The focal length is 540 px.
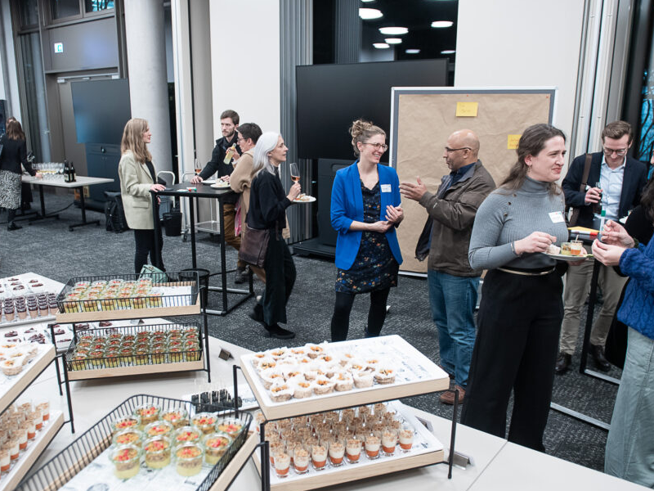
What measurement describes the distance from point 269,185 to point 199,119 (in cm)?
365

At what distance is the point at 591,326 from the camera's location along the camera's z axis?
325cm

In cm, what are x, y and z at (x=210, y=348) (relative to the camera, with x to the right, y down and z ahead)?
(-50, 44, 226)

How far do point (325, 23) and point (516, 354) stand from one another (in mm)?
5268

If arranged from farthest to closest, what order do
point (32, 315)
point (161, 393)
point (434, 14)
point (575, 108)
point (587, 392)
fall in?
point (434, 14) → point (575, 108) → point (587, 392) → point (32, 315) → point (161, 393)

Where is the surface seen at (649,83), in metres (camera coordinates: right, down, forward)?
(2.72, -1.37, 4.66)

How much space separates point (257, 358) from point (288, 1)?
5236 millimetres

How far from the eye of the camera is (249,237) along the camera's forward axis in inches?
144

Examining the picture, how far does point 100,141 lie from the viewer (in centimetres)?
841

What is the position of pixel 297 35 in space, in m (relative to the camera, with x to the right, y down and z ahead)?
(-0.33, -2.33, 6.03)

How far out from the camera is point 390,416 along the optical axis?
1.57 meters

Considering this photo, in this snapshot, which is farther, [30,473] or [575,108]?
[575,108]

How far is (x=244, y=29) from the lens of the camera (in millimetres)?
6092

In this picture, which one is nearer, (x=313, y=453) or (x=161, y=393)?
(x=313, y=453)

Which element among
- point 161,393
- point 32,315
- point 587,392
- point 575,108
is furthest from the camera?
point 575,108

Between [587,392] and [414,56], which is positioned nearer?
[587,392]

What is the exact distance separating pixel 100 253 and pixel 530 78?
492 cm

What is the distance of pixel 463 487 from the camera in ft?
4.71

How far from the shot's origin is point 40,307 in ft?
8.38

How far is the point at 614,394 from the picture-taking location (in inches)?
125

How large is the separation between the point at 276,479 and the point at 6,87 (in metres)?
11.0

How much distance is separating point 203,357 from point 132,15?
6.38 m

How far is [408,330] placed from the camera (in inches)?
161
